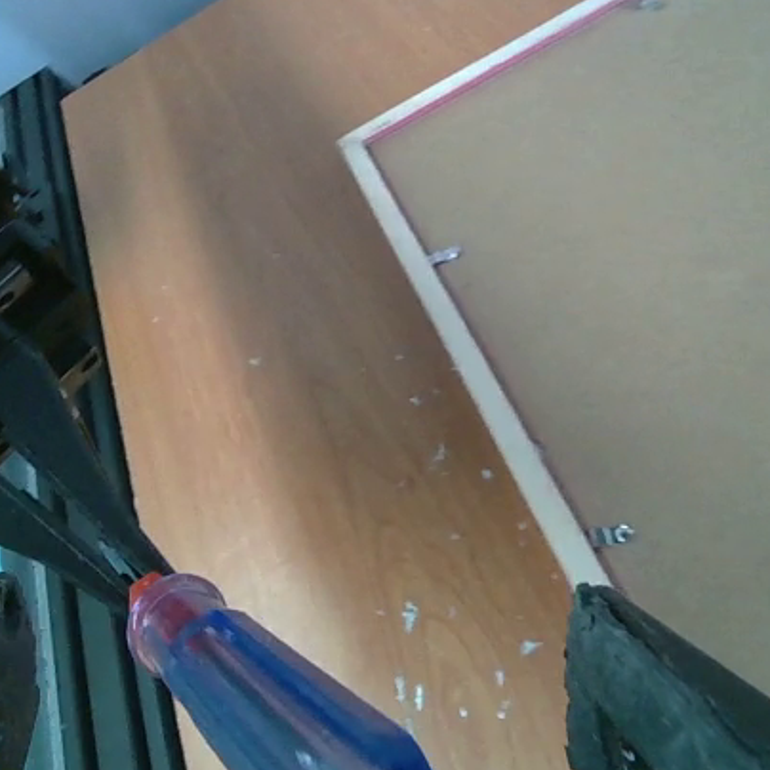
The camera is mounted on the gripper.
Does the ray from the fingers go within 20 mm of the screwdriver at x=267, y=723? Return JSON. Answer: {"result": false}
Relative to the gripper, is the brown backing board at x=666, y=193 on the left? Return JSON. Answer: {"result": false}
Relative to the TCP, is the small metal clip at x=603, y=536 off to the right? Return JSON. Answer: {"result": true}
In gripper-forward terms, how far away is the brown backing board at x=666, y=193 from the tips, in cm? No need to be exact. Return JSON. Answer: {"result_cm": 31}
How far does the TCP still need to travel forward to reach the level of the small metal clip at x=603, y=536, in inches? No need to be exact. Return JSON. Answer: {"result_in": 7}
